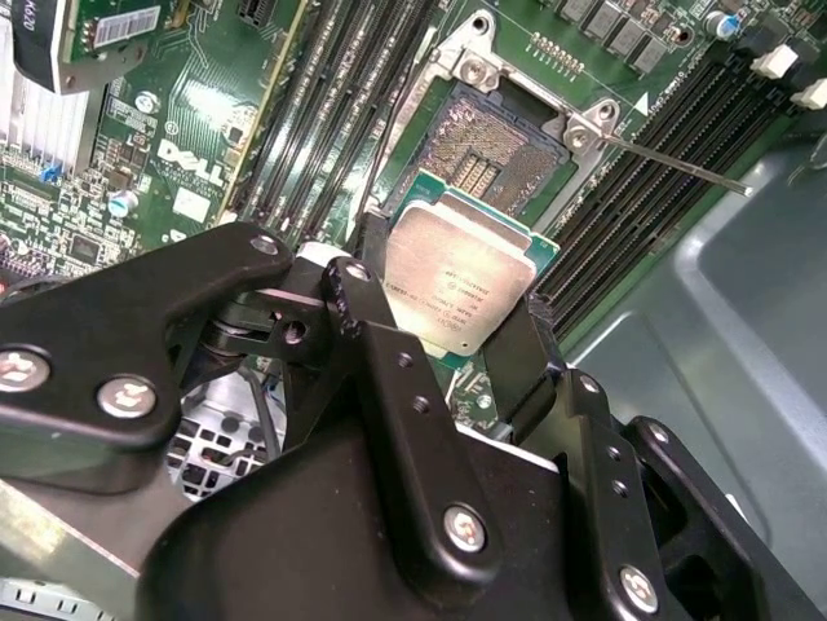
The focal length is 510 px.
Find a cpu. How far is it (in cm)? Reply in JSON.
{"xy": [461, 265], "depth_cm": 14.3}
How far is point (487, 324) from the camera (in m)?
0.154
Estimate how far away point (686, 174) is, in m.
0.195
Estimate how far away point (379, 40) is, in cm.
17.4
